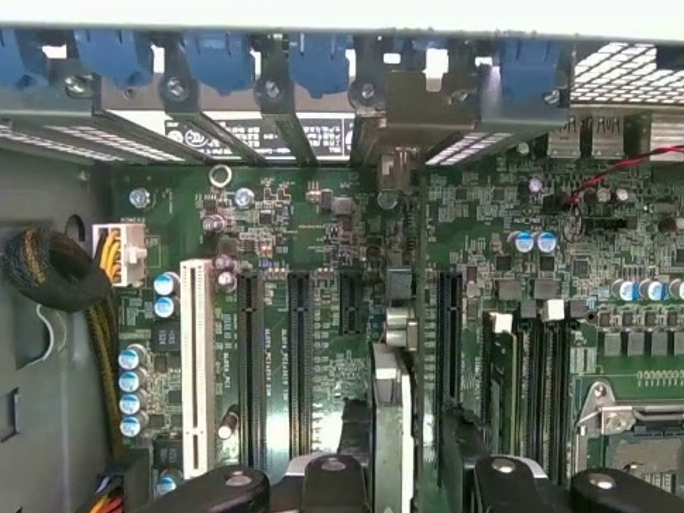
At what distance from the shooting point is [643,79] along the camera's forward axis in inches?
6.19

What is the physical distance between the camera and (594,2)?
0.077 metres

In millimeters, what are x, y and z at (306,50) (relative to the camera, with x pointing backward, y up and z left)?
(-106, 40, 7)

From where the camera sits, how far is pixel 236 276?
227 mm

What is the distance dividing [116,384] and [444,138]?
0.170 m

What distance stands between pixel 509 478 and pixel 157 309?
16.3cm

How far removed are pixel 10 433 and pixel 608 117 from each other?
235 mm

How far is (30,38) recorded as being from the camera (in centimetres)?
11.0

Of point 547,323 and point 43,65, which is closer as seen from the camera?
point 43,65

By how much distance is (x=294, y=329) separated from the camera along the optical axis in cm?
23.2

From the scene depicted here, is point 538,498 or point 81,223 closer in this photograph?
point 538,498

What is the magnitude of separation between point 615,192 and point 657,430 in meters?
0.107

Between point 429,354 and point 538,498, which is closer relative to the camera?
point 538,498

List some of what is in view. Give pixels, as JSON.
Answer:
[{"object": "gpu", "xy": [389, 468]}]

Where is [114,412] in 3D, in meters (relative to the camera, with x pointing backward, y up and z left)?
(-0.232, -0.063, 0.092)

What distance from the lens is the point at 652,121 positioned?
0.198 meters

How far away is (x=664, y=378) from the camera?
0.233 meters

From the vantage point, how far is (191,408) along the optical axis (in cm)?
22.2
